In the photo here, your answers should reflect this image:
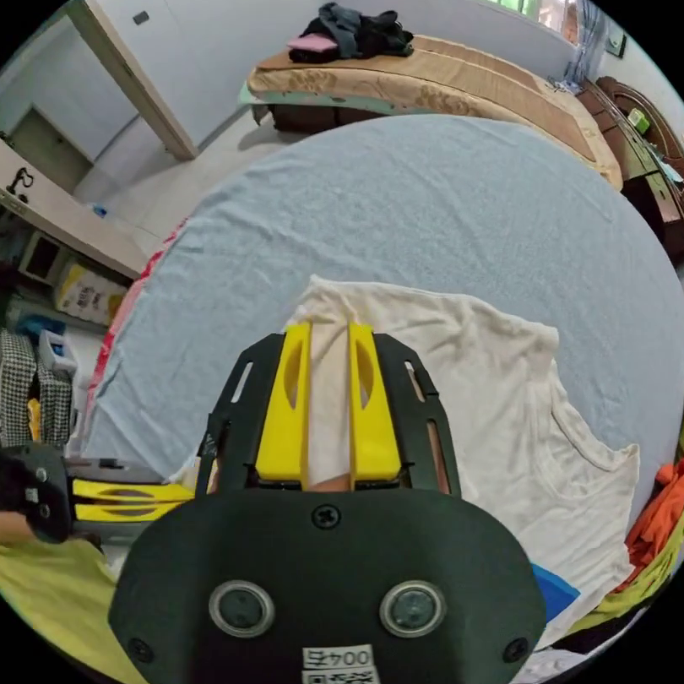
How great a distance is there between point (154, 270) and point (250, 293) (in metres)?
0.130

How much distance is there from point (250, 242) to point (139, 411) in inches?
7.33

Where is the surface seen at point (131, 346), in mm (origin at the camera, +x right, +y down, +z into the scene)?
(-208, 6, 176)

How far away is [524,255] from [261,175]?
0.262 metres

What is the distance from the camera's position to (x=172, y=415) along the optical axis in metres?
0.160

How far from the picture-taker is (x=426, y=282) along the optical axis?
0.159 metres

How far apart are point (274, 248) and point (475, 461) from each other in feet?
0.715

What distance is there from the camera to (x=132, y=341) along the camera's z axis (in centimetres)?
17.6

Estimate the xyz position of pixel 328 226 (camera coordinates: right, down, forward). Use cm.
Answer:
(-1.1, -9.3, 17.6)

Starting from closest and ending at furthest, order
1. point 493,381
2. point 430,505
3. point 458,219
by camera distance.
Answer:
1. point 430,505
2. point 493,381
3. point 458,219

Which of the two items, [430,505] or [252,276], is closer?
[430,505]

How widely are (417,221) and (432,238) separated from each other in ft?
0.064

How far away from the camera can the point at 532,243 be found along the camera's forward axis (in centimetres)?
15.9

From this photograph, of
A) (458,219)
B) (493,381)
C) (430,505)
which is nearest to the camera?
(430,505)

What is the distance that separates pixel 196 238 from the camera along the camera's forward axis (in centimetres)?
19.0

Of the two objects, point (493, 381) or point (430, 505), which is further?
point (493, 381)

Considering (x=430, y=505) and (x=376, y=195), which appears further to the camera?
(x=376, y=195)

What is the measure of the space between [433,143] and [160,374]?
356 mm

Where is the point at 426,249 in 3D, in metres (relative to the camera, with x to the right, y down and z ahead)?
(0.065, -0.070, 0.165)

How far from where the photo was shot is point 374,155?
0.189 meters

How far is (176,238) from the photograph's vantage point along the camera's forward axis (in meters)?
0.194

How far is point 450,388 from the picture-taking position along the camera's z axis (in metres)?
0.145

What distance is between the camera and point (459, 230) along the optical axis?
0.167 m
